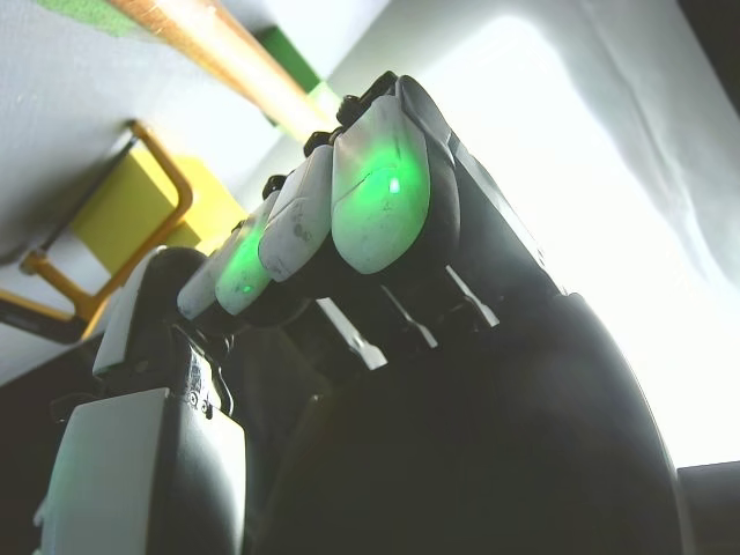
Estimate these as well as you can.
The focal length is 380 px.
(1) Along the viewing direction, how far away is the spot at pixel (x=137, y=52), in centimetres?
Solution: 26.6 cm
(2) What's the distance from my viewpoint to the spot at pixel (x=135, y=132), in centimetres?
Solution: 32.9 cm
(3) How far from the camera would you say the spot at pixel (x=579, y=176) is, in centimetres?
Solution: 53.2 cm
